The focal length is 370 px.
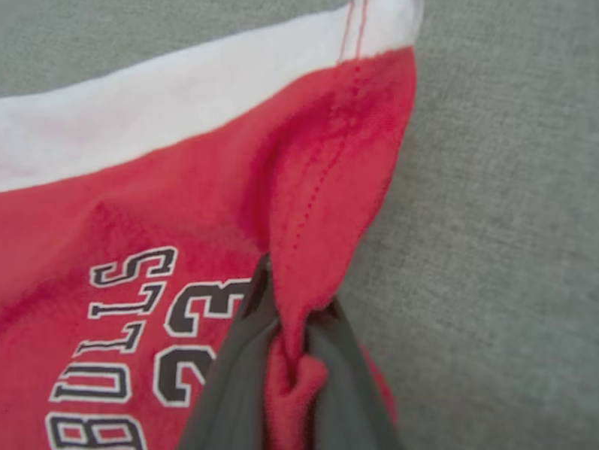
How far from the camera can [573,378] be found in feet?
0.320

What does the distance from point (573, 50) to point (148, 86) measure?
0.514 feet

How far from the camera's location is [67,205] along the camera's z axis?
14.7 centimetres

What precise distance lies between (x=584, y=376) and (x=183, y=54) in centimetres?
17.3

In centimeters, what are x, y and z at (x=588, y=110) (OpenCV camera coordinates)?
(8.9, -3.5, 11.9)

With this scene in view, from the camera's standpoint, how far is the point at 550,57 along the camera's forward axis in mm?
128

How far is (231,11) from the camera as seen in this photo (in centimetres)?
16.3

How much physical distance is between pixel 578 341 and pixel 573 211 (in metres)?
0.036

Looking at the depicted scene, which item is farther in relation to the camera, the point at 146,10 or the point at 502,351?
the point at 146,10

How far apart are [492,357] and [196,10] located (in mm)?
179

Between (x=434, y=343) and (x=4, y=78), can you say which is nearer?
(x=434, y=343)

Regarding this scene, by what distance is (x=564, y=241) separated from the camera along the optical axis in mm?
108

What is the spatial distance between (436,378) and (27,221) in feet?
0.546

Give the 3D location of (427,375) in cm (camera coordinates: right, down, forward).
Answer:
(3.5, 4.1, 10.4)

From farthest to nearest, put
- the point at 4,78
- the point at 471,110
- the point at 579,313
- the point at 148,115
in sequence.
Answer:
1. the point at 4,78
2. the point at 148,115
3. the point at 471,110
4. the point at 579,313

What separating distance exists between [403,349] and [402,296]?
0.58 inches

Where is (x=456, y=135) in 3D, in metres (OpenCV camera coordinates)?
(0.050, -0.028, 0.124)

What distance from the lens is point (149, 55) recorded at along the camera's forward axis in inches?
6.40

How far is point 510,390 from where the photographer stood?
9.9cm

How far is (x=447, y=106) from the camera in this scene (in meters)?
0.128

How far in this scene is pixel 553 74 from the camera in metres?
0.126

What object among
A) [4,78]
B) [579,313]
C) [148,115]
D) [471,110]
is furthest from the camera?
[4,78]
